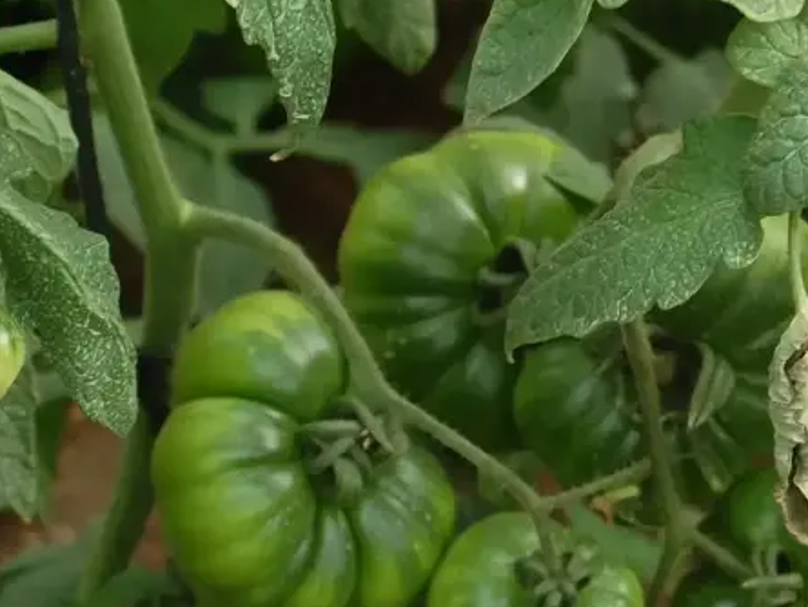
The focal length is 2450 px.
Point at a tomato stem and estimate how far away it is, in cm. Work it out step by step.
Position in the image: (658, 458)
Endpoints: (640, 324), (669, 586)
Apparent size = √((669 − 640)² + (586 − 324)²) = 264 px
Real size ≈ 7.1 cm
Depth = focal length × real size / apparent size = 2450 × 7.1 / 264 = 65.9 cm
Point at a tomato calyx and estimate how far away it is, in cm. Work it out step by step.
Position in the image: (340, 453)
Endpoints: (342, 402), (347, 504)
Apparent size = √((347 − 342)² + (504 − 402)²) = 102 px
Real size ≈ 2.7 cm
Depth = focal length × real size / apparent size = 2450 × 2.7 / 102 = 64.9 cm
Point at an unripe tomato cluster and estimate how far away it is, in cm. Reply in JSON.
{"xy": [491, 584], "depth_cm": 63.5}
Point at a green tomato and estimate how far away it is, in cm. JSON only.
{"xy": [287, 478], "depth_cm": 63.5}
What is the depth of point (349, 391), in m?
0.658
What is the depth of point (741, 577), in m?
0.663
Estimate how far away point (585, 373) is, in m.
0.661
